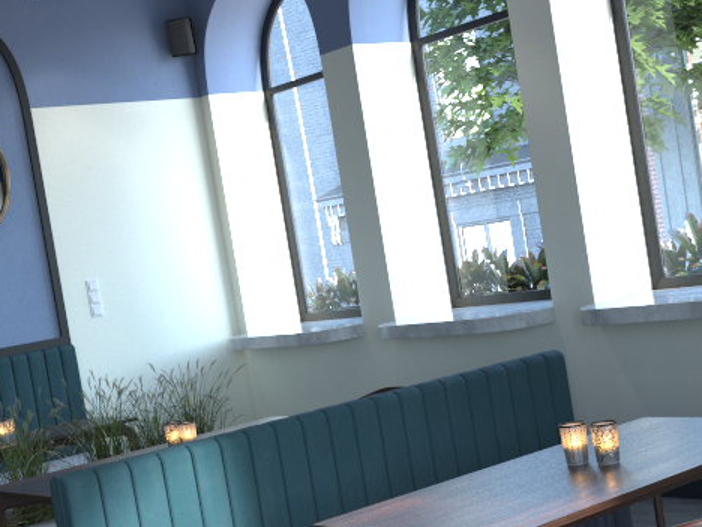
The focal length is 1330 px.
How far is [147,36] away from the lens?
30.1 feet

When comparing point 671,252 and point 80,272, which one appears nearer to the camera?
point 671,252

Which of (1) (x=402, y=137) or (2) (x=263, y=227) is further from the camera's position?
(2) (x=263, y=227)

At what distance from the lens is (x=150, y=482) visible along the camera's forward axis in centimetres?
407

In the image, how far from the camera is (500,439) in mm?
5011

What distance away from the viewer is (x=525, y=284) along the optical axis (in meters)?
7.88

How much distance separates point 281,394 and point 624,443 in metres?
5.21

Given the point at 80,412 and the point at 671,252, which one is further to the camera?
the point at 80,412

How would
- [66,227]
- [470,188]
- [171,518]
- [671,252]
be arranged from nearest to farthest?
[171,518] < [671,252] < [470,188] < [66,227]

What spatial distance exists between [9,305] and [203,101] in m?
2.04

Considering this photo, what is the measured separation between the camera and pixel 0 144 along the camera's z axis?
844 centimetres

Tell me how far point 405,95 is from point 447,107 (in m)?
0.28

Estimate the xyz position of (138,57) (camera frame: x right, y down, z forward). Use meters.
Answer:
(-1.44, -1.39, 9.12)

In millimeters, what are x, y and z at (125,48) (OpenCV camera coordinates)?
(-1522, -1444, 9057)

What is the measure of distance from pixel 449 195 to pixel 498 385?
3.37m

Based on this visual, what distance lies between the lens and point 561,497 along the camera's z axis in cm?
345

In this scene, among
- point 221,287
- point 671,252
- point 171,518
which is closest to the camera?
point 171,518

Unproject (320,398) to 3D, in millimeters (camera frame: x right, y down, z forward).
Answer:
(-203, 894, 8772)

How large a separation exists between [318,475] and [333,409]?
238mm

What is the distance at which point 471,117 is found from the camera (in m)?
8.05

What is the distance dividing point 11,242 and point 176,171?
4.35 feet

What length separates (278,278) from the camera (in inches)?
376

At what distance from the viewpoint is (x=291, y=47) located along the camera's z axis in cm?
932
